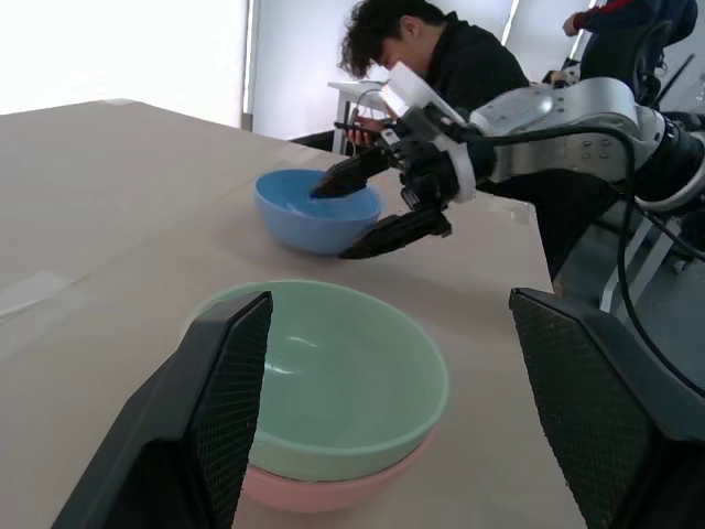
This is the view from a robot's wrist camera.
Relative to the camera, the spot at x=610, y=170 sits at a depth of 0.349 m.
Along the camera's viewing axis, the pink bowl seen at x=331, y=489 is 0.182 m out.
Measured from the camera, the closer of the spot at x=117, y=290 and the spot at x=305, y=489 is the spot at x=305, y=489.
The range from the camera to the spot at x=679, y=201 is 0.349 m.
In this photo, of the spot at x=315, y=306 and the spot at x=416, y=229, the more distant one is the spot at x=416, y=229.
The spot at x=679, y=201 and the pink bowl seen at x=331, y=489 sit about 0.353 m from each other.
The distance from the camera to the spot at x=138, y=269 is 0.377 m.
